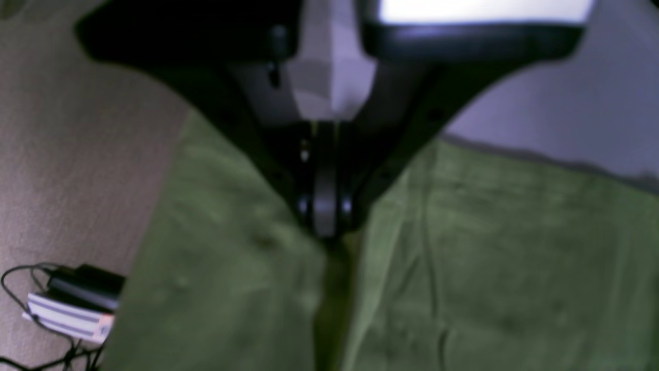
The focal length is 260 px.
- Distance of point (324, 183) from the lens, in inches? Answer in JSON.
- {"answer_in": 3.7}
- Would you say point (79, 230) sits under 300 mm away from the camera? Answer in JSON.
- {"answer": false}
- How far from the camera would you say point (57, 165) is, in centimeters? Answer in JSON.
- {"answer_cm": 74.0}
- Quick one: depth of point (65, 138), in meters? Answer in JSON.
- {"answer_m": 0.766}
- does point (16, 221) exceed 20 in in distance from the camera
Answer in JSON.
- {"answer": true}
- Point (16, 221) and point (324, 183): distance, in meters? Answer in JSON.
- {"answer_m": 0.993}
